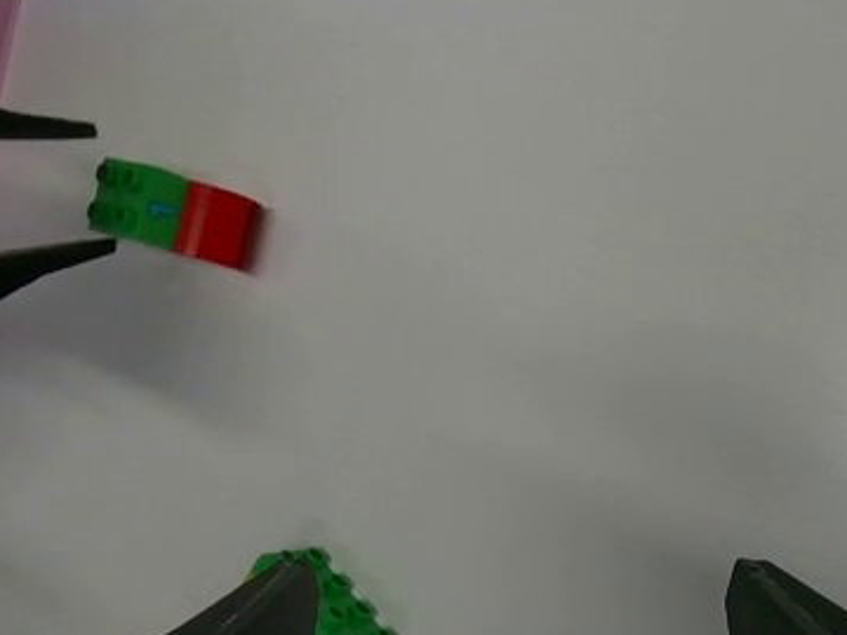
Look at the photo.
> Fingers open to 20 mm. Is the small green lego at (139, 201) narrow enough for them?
No.
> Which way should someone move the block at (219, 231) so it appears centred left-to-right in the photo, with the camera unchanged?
Right.
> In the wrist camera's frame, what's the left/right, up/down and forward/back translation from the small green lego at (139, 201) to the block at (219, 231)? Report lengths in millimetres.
Right: 26 mm; down: 8 mm; forward: 20 mm.
